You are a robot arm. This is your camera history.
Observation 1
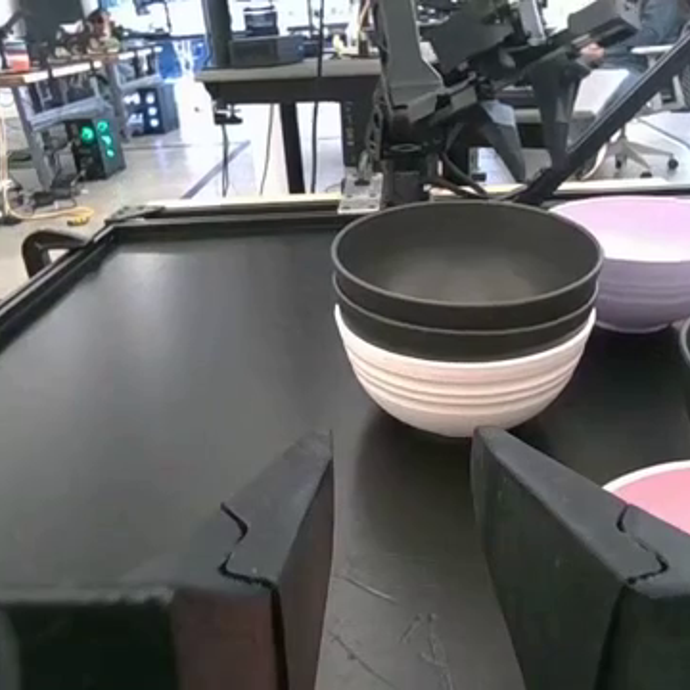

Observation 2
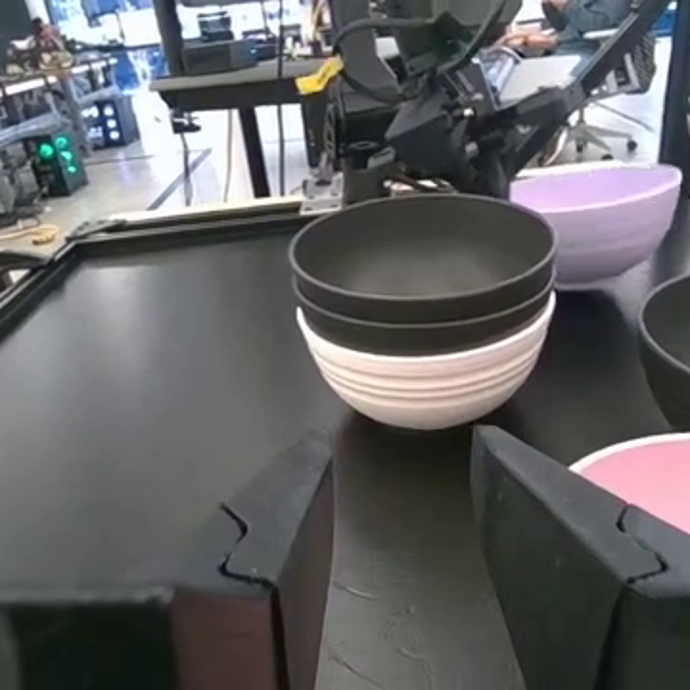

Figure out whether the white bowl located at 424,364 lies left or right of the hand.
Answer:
For the white bowl located at 424,364, it's right.
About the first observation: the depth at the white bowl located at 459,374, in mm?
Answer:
306 millimetres or so.
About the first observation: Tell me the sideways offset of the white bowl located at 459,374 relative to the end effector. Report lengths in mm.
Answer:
44 millimetres to the right, more or less.
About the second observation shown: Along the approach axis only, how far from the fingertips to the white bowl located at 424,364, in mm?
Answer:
The white bowl located at 424,364 is 190 millimetres ahead.
